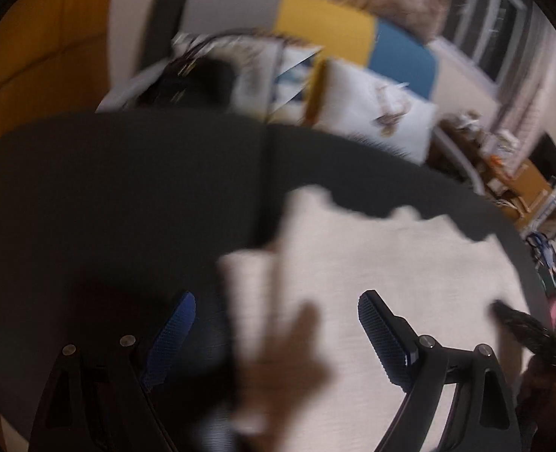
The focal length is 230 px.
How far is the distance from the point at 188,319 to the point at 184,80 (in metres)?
0.73

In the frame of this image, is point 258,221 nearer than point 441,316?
No

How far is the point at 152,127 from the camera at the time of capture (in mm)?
320

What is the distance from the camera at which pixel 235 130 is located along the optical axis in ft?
1.15

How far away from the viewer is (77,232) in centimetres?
18.0

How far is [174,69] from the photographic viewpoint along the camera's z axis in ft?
1.86

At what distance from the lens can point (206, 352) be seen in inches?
5.90

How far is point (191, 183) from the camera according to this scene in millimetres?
256

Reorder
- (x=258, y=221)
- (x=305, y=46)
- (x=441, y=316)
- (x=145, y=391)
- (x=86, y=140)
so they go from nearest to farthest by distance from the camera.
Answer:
(x=145, y=391)
(x=441, y=316)
(x=258, y=221)
(x=86, y=140)
(x=305, y=46)

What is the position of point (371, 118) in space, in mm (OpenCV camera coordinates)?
(338, -389, 723)

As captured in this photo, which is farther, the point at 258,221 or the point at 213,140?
the point at 213,140

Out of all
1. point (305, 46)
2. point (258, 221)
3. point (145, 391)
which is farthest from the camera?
point (305, 46)

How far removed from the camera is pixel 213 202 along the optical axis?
0.24m

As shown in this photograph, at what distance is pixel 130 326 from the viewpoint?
145mm

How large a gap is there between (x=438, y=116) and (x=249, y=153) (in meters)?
1.42

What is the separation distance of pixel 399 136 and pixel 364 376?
0.89 m

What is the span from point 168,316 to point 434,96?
5.078 ft

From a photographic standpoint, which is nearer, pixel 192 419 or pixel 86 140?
pixel 192 419

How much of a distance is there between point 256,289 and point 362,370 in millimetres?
93

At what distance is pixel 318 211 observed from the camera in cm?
20.7

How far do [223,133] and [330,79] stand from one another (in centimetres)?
59.3

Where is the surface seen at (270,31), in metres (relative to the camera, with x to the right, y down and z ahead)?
(-0.024, -0.693, 0.603)

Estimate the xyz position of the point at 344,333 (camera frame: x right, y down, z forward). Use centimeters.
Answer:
(4.5, 7.2, 13.8)
